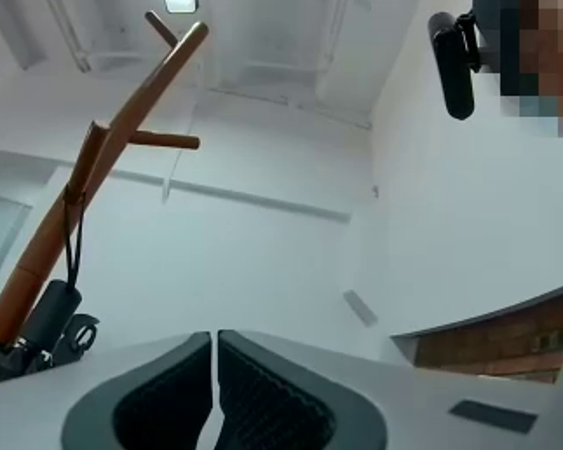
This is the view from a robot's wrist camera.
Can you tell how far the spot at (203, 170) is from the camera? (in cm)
166.8 cm
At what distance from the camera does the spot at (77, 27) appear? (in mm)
1579 mm
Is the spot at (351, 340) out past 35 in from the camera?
yes
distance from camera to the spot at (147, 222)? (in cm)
144.5 cm
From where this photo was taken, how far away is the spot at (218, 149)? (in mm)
1767 mm
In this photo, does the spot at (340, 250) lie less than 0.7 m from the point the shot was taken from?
no
